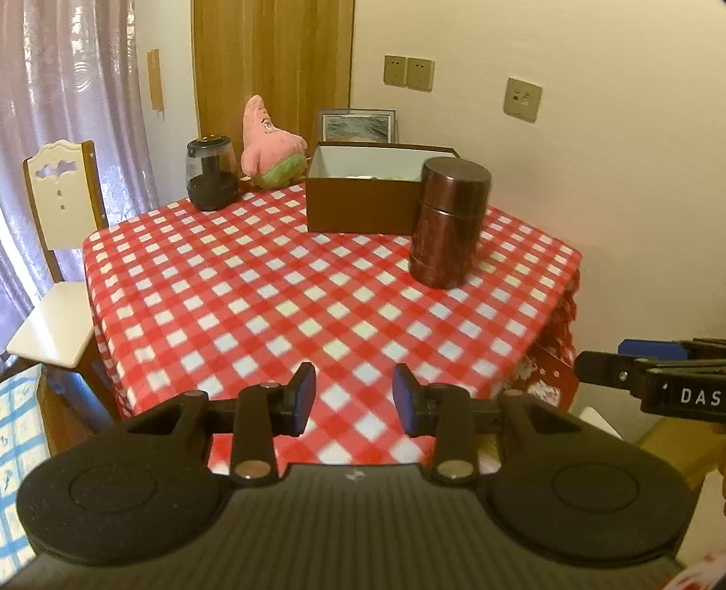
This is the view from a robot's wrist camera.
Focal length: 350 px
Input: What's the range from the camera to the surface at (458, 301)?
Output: 54.7cm
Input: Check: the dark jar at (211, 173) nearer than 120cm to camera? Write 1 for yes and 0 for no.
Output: 1
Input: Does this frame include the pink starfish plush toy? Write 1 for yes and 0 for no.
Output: 1
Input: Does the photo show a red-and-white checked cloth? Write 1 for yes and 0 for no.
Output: 1
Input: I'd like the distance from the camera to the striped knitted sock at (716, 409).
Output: not in the image
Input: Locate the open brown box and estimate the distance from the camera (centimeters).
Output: (364, 192), 62.3cm
